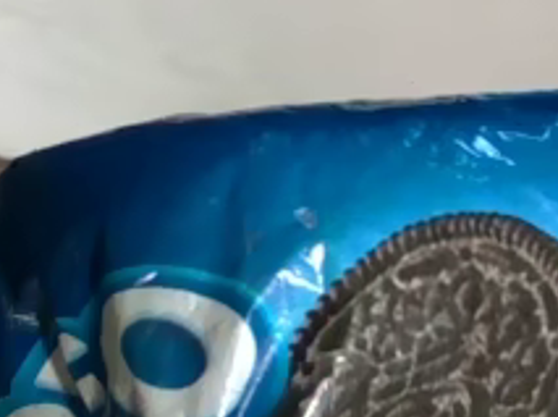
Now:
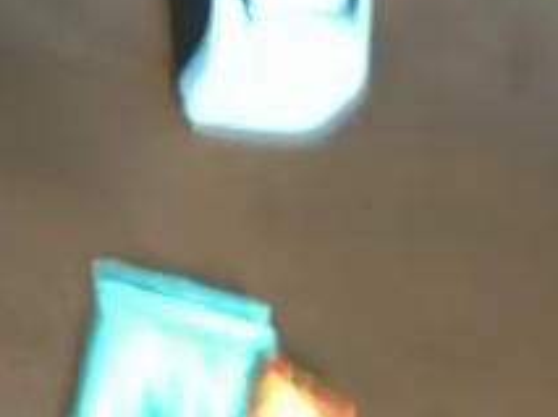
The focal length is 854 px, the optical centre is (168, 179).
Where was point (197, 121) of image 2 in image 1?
hidden
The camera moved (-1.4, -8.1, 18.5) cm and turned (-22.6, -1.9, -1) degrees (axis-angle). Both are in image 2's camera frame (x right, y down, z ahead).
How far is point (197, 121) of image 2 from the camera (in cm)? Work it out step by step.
Same point in image 1: hidden, so can't triangulate
Estimated depth ~ 45.0 cm
